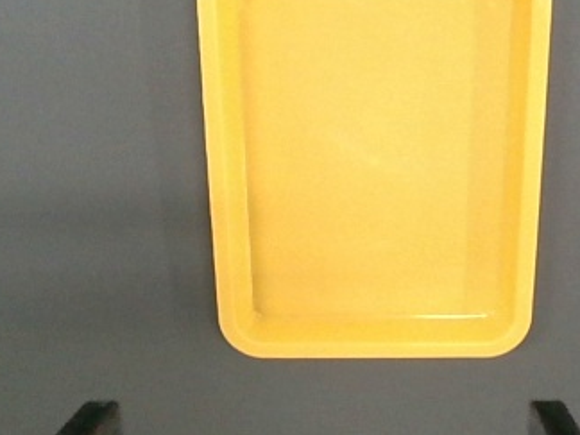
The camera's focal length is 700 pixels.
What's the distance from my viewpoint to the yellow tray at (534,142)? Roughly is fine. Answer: 524 mm
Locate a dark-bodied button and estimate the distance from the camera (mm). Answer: No dark-bodied button in view, so I can't say.
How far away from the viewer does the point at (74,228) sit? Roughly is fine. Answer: 618 mm
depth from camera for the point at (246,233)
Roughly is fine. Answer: 593 mm
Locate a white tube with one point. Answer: I'd need a view that shows the white tube, and this one doesn't.
